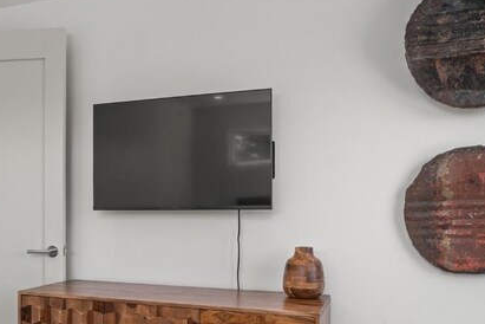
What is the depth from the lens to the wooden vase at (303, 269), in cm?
203.3
